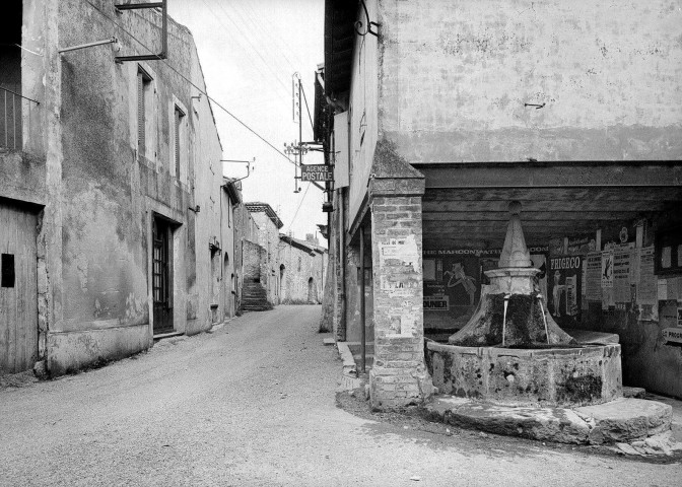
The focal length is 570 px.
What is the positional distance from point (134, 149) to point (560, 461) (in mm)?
9270

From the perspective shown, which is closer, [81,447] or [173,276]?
[81,447]

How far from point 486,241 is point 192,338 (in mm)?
7622

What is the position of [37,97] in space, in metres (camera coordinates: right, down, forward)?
(-4.44, -2.13, 8.33)

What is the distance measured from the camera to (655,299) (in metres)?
7.66

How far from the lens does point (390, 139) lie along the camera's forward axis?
630cm

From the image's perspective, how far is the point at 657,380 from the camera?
7676mm

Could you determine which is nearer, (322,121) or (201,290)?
(201,290)

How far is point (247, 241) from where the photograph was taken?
31078 millimetres

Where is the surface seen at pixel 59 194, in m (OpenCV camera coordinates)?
(-4.22, -0.74, 8.54)

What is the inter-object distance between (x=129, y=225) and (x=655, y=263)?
867 cm

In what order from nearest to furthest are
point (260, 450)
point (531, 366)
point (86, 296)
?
point (260, 450) → point (531, 366) → point (86, 296)

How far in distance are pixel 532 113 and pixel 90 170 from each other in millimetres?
6888

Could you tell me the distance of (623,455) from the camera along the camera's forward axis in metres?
4.95

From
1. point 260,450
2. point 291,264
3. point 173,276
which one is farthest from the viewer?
point 291,264

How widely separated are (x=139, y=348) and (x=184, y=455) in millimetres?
6866

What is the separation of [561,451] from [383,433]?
5.11ft

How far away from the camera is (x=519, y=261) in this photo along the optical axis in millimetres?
6914

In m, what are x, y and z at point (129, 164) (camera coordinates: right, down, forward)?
(-3.96, -1.47, 10.66)

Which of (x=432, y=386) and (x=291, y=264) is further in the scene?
(x=291, y=264)

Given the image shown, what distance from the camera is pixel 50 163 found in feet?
27.6

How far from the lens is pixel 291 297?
41.8 metres

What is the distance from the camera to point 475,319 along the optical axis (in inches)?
279
